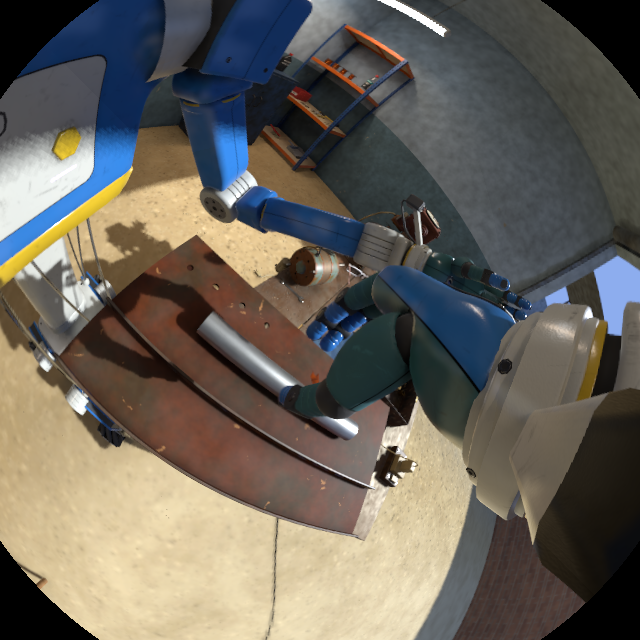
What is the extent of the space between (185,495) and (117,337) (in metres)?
1.020

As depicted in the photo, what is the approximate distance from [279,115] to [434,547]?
552.7cm

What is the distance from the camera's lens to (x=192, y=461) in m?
0.150

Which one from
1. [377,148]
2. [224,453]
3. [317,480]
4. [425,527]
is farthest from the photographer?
[377,148]

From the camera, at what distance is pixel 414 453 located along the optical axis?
1.766 metres

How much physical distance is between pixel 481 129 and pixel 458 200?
0.906 meters

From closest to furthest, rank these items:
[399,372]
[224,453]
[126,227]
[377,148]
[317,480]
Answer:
1. [399,372]
2. [224,453]
3. [317,480]
4. [126,227]
5. [377,148]

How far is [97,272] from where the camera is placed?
30.53 inches

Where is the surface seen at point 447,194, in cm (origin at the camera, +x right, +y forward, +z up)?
(139.7, 204.7, 137.5)

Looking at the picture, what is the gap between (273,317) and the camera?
0.869ft

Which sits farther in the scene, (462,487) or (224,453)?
(462,487)

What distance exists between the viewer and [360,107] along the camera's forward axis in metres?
1.902

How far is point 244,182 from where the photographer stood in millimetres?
384

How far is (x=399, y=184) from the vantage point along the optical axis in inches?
88.92

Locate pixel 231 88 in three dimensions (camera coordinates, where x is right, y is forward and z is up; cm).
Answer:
(-11.3, 17.9, 29.6)

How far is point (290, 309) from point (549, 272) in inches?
119.45

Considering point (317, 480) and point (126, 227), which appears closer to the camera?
point (317, 480)

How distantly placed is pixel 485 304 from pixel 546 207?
9.894ft

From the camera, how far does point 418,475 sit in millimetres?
1690

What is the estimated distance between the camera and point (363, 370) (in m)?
0.087

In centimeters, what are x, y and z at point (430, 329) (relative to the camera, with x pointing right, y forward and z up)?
(3.5, 6.8, -0.3)

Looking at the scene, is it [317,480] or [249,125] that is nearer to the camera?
[317,480]

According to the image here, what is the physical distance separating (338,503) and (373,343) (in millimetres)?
242
